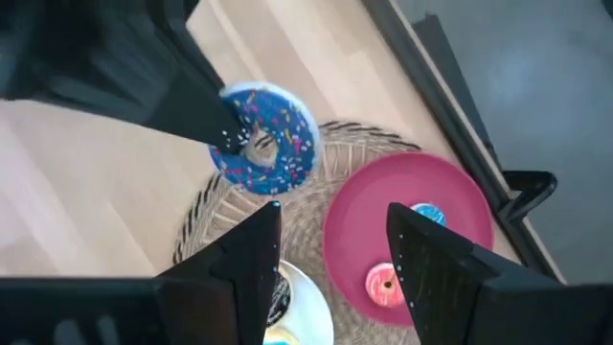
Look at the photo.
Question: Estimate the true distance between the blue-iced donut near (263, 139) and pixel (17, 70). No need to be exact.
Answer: 82 mm

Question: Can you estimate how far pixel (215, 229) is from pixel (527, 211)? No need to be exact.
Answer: 360 mm

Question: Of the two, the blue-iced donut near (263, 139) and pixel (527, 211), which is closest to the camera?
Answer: The blue-iced donut near (263, 139)

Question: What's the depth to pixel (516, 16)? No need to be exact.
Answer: 1224 mm

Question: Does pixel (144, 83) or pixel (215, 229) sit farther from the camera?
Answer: Pixel (215, 229)

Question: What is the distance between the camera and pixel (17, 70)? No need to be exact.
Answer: 96 mm

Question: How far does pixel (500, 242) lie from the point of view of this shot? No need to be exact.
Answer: 380 mm

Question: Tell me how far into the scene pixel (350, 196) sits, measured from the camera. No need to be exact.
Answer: 355 mm

